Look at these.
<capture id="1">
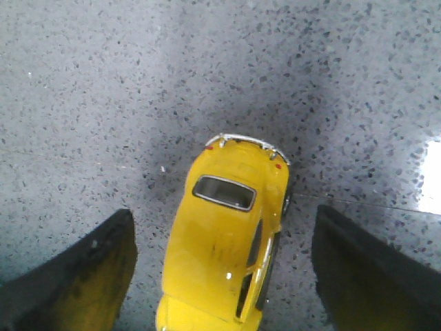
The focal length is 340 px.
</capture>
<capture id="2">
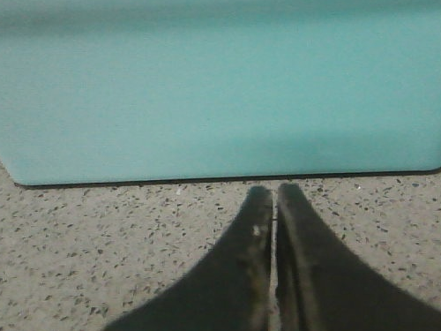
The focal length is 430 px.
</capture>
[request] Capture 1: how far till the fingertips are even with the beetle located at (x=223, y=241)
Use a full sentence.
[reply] In the gripper's forward direction, the gap from the tips to the beetle located at (x=223, y=241) measures 0.4 in.
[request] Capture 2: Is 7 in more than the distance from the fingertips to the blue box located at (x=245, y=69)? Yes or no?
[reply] yes
